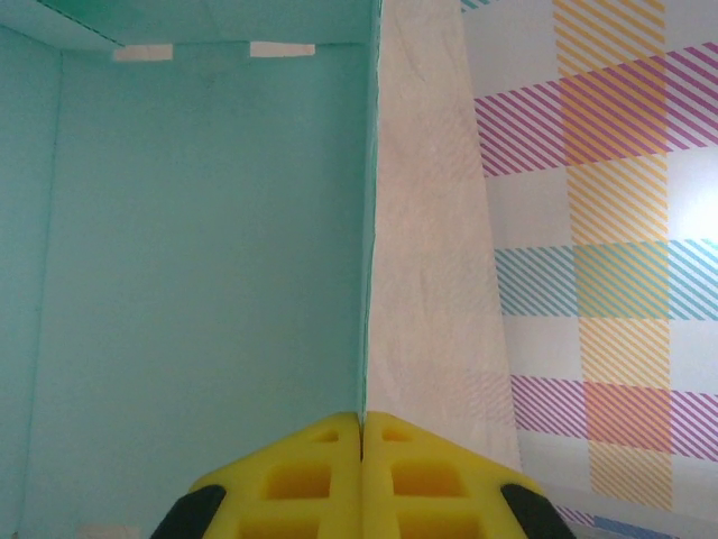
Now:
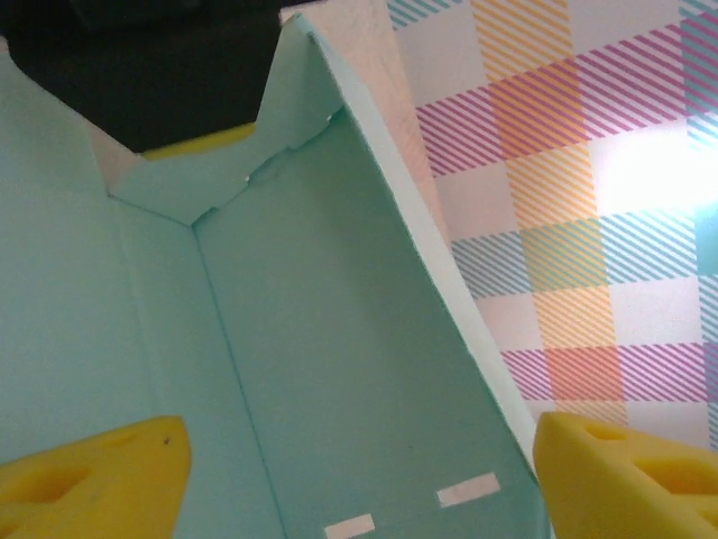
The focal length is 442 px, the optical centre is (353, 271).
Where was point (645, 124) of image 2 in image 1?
out of view
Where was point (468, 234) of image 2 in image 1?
[514, 243]
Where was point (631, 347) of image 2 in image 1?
[686, 394]
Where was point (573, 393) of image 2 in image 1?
[611, 435]
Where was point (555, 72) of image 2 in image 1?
[640, 70]
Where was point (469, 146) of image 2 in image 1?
[528, 146]
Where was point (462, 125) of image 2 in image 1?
[524, 122]
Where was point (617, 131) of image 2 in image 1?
[704, 144]
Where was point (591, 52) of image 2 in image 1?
[686, 49]
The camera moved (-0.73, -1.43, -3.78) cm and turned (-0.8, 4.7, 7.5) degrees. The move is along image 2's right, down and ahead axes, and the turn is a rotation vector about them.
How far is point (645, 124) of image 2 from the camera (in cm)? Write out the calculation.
Same point in image 1: out of view, so can't triangulate
Estimated depth ≈ 44.8 cm
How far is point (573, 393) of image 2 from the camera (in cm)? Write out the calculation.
Same point in image 1: (611, 435)
Lens distortion: small
Without the rotation = (611, 435) rotated by (0.8, -4.7, -7.5) degrees = (581, 390)
Disparity in x = 581 − 573 = 8 px, too small to triangulate
Estimated depth ≈ 61.2 cm
